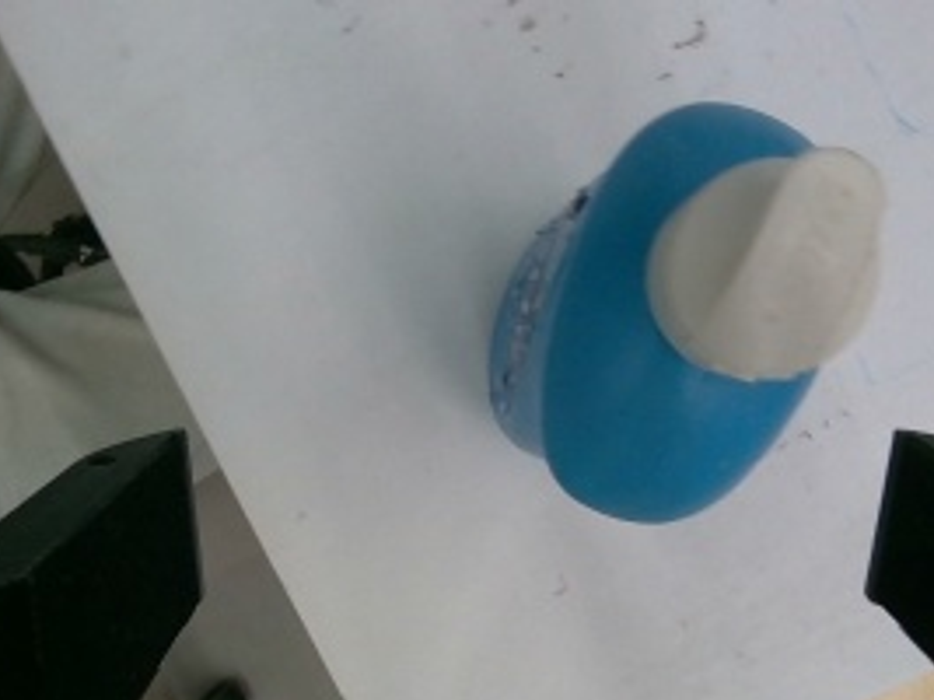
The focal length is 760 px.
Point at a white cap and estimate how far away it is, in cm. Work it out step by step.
Position in the image: (767, 243)
Edge pixels: (653, 252), (876, 272)
Size in pixels = √((876 - 653)² + (272 - 252)²) = 224 px
Physical size ≈ 3.2 cm
Depth = focal length · physical size / size in pixels = 760 · 3.2 / 224 = 10.9 cm
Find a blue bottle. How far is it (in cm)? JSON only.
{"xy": [694, 285], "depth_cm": 11.3}
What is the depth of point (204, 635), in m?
1.03
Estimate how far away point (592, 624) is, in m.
0.31
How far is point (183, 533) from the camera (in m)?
0.09
